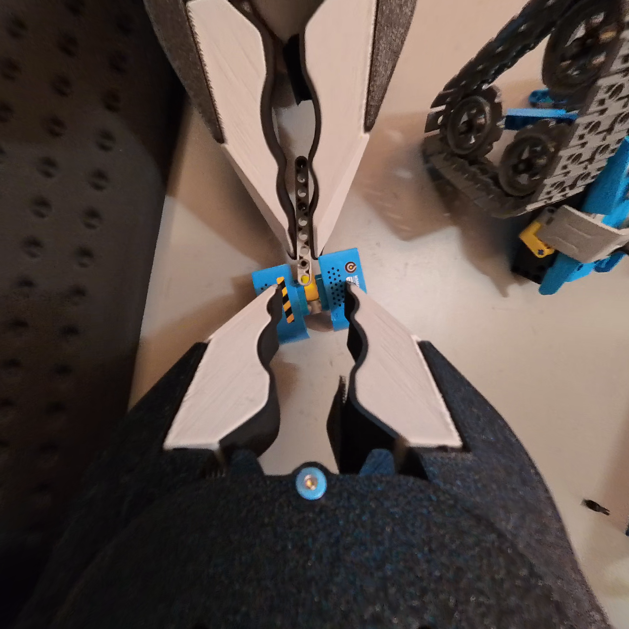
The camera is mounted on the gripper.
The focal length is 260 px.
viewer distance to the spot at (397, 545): 0.043 metres
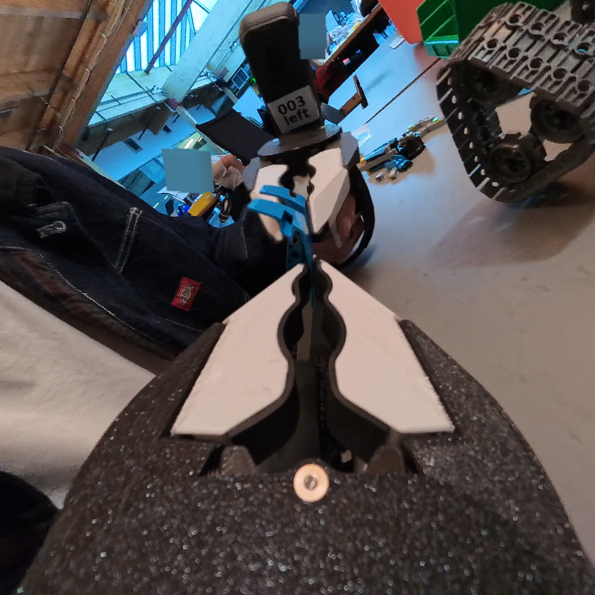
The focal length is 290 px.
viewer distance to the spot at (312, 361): 0.243 metres
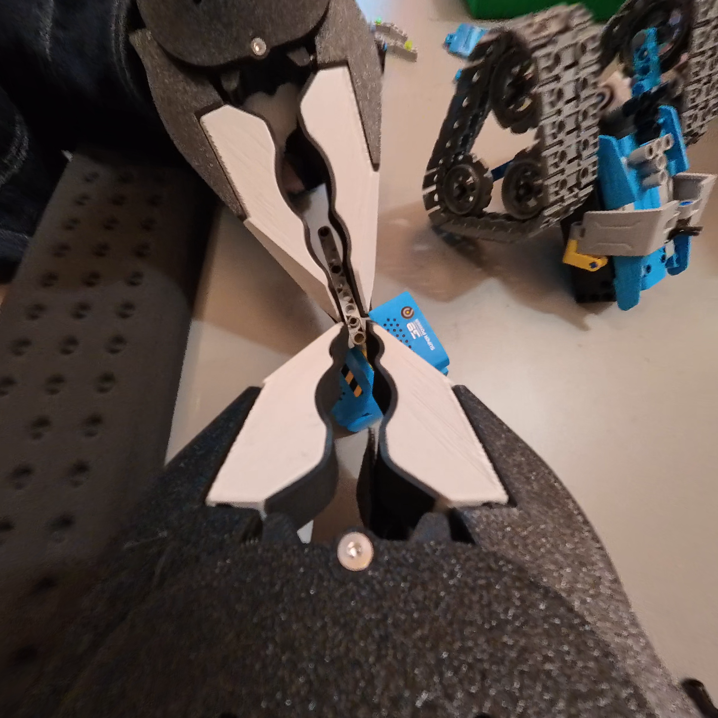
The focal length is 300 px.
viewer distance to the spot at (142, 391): 0.154 metres
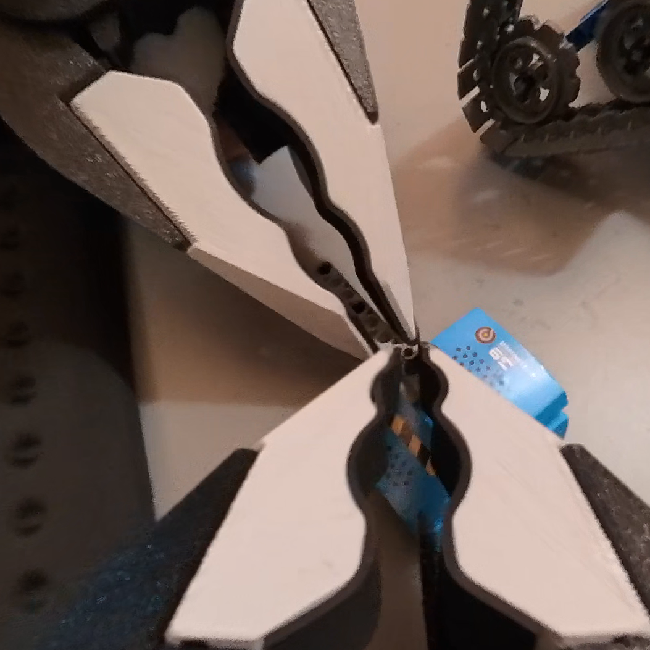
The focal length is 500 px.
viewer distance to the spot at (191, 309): 0.210 metres
